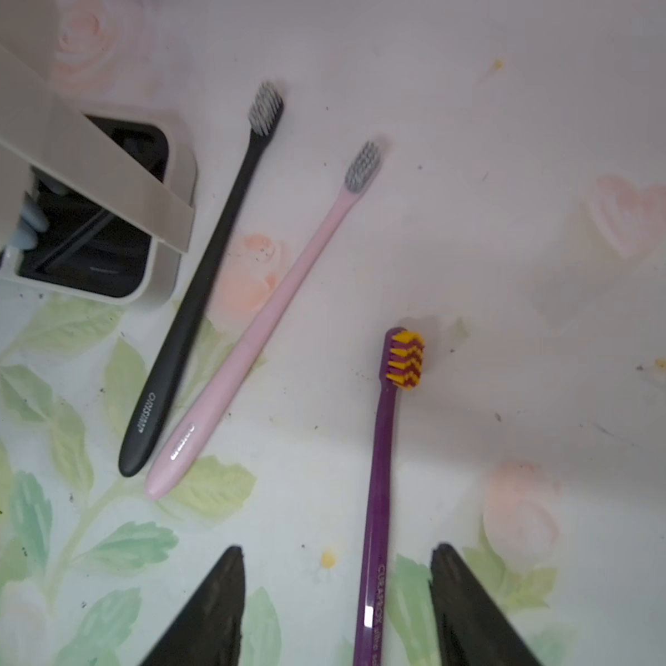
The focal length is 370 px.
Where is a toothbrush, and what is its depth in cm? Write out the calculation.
Pixel: (190, 435)
Edges: (148, 496), (379, 154)
Apparent size = √((379 − 148)² + (496 − 154)²) = 413 px
Actual size ≈ 18.6 cm
Distance = focal length × actual size / apparent size = 370 × 18.6 / 413 = 16.7 cm
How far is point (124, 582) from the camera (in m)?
0.18
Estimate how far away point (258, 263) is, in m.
0.18
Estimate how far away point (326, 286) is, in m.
0.18
